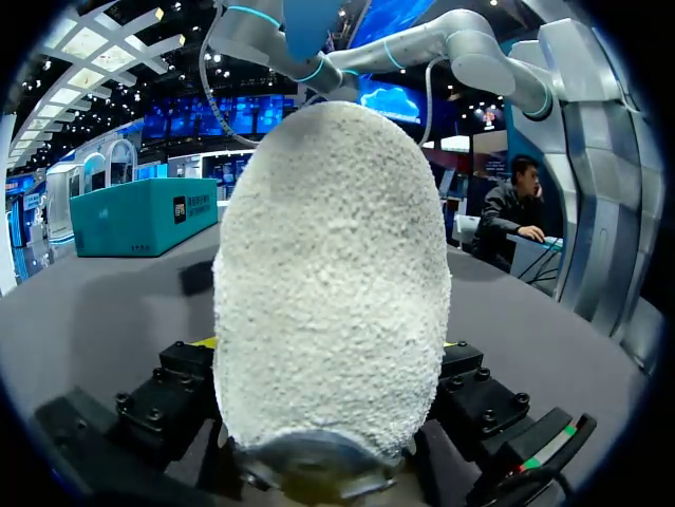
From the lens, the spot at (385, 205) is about 6 centimetres away.
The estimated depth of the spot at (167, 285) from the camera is 22 centimetres.
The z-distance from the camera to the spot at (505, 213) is 111 centimetres.
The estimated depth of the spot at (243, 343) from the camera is 5 centimetres.
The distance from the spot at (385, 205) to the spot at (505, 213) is 151 centimetres.
